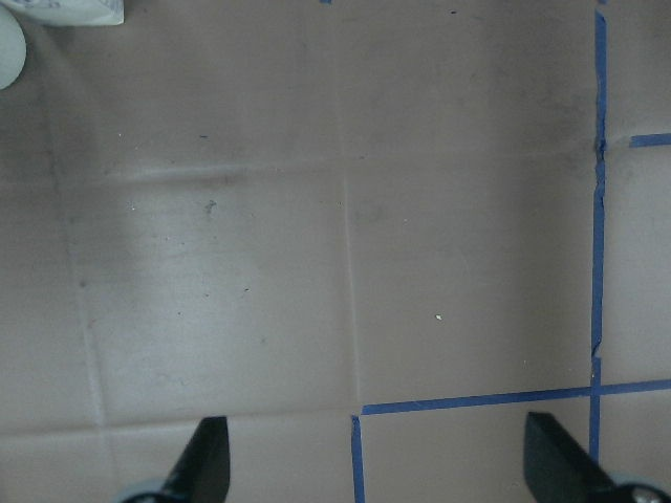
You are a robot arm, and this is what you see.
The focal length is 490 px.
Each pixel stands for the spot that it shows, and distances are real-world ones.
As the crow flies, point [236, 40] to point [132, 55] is 3.5 inches.
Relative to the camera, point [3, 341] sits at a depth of 17.8 inches.
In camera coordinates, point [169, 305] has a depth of 17.7 inches.
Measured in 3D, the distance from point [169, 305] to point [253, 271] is 3.3 inches.
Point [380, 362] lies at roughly 18.2 inches from the camera.
